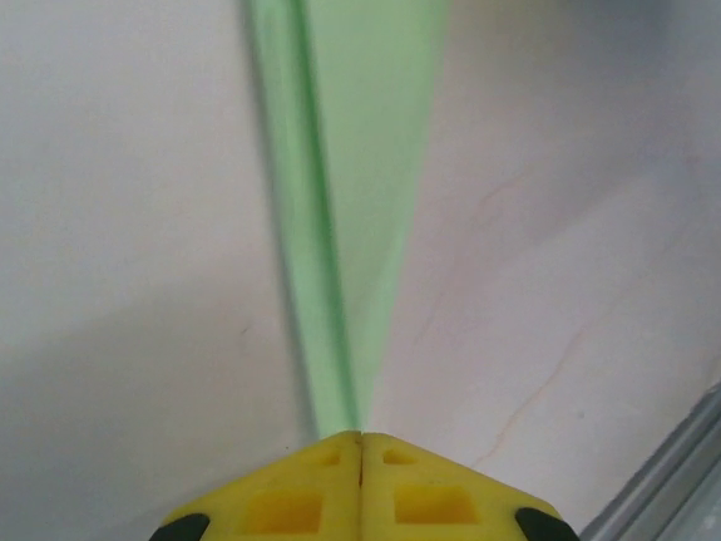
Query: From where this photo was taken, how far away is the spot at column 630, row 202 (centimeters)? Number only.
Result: 16.2
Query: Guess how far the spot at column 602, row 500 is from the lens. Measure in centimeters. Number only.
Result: 19.4
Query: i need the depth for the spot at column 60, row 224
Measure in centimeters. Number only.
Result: 7.4
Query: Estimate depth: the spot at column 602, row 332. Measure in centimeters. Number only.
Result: 16.8
